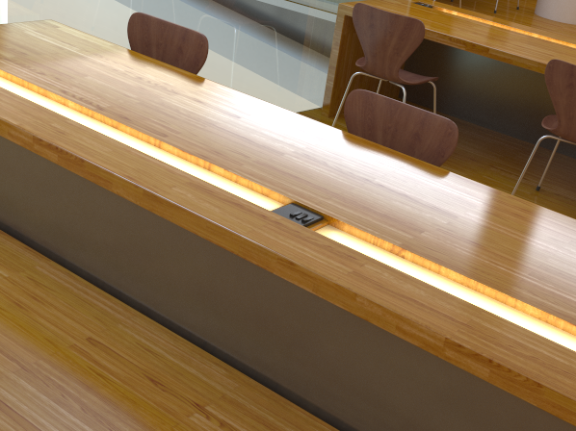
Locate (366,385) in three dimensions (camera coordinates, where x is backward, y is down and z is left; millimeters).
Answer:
(-1687, 334, -155)

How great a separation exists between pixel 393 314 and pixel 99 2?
222 centimetres

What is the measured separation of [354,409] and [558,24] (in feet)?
16.4

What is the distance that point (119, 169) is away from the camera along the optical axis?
200 centimetres

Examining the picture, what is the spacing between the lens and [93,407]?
171 centimetres

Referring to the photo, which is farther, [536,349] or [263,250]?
[263,250]

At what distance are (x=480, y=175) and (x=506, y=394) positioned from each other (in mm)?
2660

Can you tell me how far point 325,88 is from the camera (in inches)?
181

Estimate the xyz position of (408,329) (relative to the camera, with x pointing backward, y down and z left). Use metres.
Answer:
(-1.57, 0.21, -0.22)

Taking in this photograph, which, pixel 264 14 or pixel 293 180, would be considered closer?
pixel 293 180

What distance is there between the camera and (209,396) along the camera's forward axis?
70.4 inches

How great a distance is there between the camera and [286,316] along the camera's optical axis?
177 cm

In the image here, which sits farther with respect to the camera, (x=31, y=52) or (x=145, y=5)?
(x=145, y=5)

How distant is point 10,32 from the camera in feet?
9.62

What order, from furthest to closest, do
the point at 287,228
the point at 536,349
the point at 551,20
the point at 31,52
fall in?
the point at 551,20, the point at 31,52, the point at 287,228, the point at 536,349

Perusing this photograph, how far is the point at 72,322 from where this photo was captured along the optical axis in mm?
1968

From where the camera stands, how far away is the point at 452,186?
220 centimetres

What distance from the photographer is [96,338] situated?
1926 millimetres

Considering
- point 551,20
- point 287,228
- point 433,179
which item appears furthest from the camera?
point 551,20

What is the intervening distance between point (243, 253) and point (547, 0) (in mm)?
5101

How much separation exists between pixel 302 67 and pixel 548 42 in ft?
4.08

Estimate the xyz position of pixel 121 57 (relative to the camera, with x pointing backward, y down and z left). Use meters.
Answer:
(-2.85, -0.53, 0.55)

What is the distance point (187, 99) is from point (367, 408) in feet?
3.93
